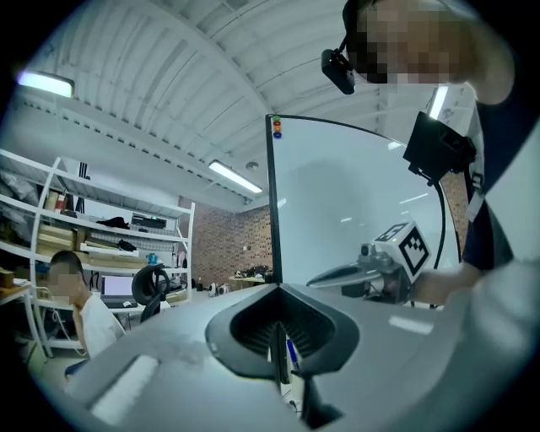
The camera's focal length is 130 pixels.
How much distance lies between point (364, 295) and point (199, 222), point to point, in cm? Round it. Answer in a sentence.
The Euclidean distance from point (364, 295) to point (199, 222) measures 493 centimeters.

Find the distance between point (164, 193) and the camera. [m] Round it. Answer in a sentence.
Looking through the camera, point (164, 193) is about 3.06 meters away.

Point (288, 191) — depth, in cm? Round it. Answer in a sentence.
Point (288, 191) lies at roughly 33 centimeters from the camera.

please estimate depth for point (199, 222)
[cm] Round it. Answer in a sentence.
The z-distance from the camera to point (199, 222) is 422 centimeters.

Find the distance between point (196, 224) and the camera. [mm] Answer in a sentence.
The camera is separated from point (196, 224) by 4302 millimeters.

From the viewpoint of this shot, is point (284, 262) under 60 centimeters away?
Yes.

